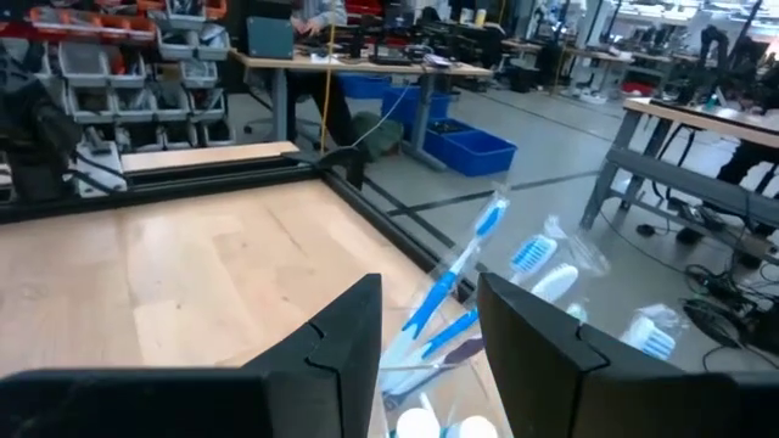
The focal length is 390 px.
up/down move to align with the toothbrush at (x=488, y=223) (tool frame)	Down: 39 mm
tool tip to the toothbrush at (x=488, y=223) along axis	152 mm
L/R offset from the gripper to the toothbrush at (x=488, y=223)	Right: 55 mm
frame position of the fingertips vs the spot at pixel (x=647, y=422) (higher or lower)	Higher
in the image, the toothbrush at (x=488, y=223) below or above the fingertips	Above
